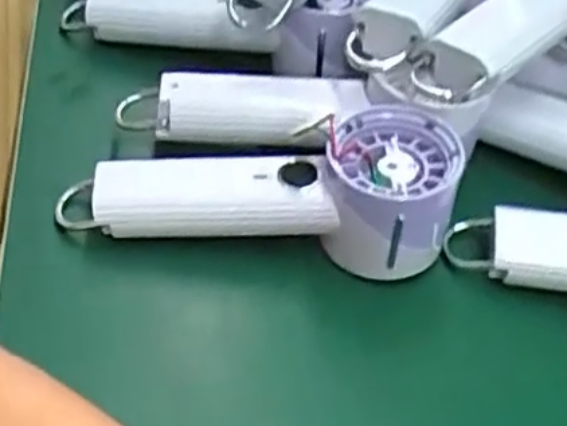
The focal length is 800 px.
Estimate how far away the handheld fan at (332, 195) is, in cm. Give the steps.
Edge pixels: (63, 193), (439, 252)
True size ≈ 18.4 cm
Size in pixels = sqrt((439 - 63)^2 + (252 - 193)^2) = 381 px
Depth = focal length * true size / size in pixels = 800 * 18.4 / 381 = 38.6 cm
